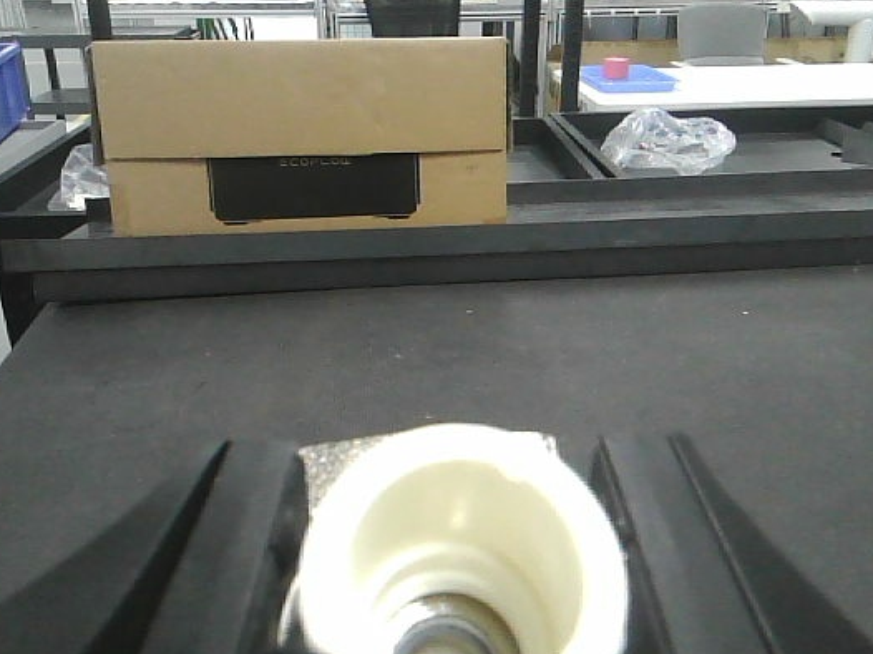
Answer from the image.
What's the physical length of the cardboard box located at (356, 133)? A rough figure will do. 453 mm
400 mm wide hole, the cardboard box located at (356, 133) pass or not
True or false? True
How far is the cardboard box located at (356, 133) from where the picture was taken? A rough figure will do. 939 mm
